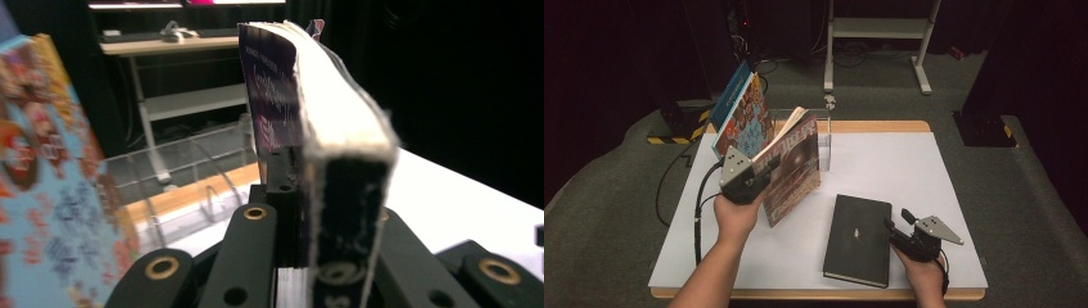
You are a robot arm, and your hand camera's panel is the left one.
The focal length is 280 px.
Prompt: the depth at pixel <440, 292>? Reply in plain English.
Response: Depth: 5.2 cm.

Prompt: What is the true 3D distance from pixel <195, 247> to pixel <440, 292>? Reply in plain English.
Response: I get 39.3 cm.

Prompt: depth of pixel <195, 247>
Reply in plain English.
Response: Around 40.2 cm.

